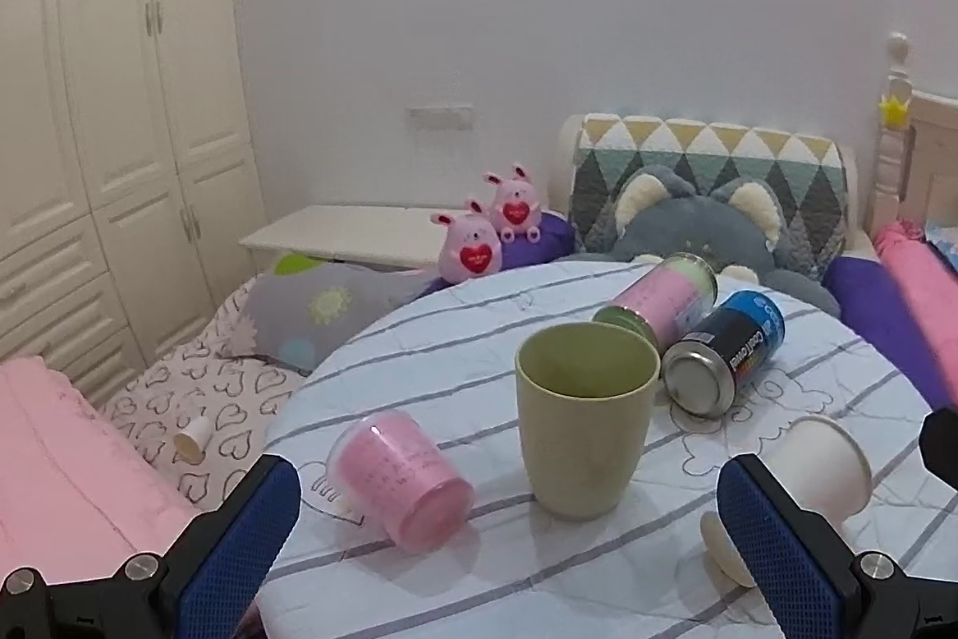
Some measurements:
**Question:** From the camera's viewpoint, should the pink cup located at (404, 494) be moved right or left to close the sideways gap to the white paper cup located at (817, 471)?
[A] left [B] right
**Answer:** [B] right

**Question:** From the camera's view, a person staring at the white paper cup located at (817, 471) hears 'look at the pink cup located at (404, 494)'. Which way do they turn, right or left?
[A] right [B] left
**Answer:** [B] left

